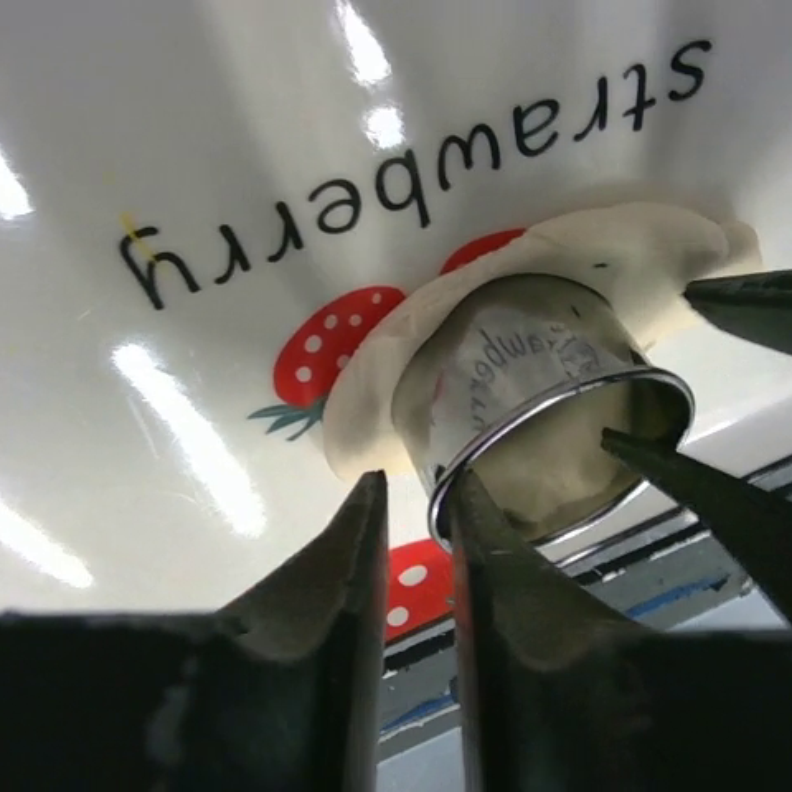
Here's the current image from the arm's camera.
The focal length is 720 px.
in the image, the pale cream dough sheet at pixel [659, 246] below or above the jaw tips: above
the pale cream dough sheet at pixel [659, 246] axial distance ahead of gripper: 36 mm
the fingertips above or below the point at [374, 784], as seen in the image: above
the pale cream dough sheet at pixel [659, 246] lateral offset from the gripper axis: 49 mm right
